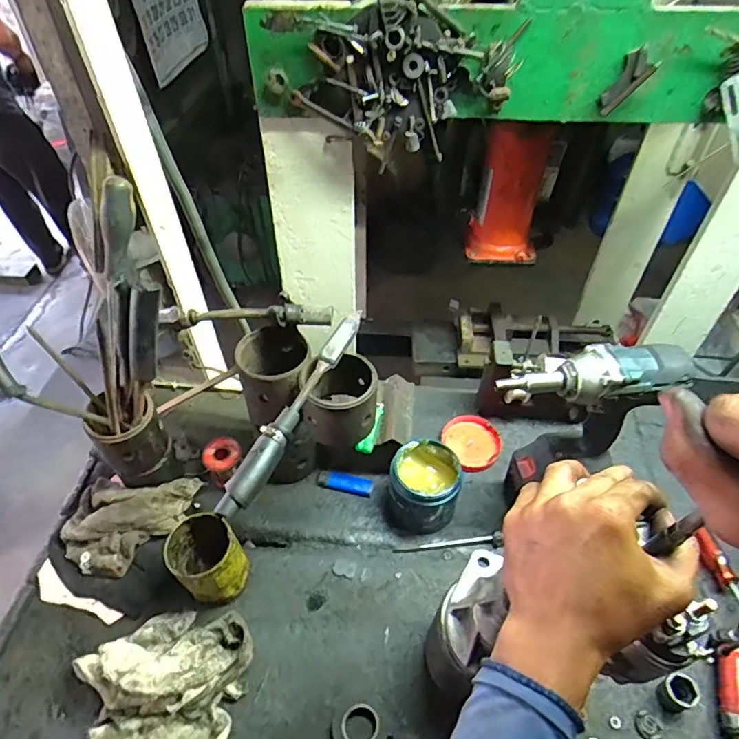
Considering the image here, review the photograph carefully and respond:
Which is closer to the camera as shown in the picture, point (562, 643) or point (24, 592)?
point (562, 643)

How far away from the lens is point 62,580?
2.155ft

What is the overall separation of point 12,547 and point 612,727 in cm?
162.3

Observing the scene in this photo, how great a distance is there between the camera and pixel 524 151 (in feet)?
2.757

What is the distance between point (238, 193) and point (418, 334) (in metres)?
1.296

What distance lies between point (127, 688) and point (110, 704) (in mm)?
42

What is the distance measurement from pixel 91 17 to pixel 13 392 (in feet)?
1.205

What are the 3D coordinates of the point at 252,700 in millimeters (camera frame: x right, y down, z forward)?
(-133, 377, 582)

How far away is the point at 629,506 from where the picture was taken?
30.2cm

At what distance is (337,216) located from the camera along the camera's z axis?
810mm

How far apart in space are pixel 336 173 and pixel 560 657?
663 mm

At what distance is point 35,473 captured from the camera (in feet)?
5.758

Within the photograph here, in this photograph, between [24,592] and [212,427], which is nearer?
[24,592]

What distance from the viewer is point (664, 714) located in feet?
1.843

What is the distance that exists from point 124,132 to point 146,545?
510 mm

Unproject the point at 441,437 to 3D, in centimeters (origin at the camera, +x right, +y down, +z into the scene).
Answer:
(11.4, 10.9, 81.0)

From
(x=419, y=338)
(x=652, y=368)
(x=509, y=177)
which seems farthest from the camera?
(x=419, y=338)

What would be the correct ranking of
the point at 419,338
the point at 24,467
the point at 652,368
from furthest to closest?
1. the point at 24,467
2. the point at 419,338
3. the point at 652,368

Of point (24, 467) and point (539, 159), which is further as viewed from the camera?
point (24, 467)

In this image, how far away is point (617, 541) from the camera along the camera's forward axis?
29.3cm

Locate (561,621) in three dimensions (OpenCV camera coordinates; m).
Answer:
(0.112, 0.147, 0.298)

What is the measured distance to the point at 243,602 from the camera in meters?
0.655

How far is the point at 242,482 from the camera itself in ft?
1.590
